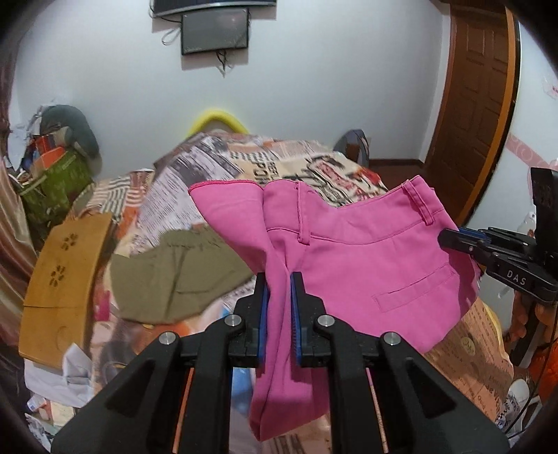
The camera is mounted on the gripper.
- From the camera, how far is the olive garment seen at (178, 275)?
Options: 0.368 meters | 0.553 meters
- 0.368 meters
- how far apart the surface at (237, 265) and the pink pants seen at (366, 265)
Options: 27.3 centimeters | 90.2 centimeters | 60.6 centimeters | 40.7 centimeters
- 27.3 centimeters
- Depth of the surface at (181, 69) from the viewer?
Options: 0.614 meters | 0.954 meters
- 0.954 meters
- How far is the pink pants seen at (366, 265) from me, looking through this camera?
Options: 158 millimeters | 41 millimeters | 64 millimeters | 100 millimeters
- 158 millimeters
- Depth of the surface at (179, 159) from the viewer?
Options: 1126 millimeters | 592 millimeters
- 592 millimeters
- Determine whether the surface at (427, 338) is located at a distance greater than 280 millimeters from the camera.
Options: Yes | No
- No
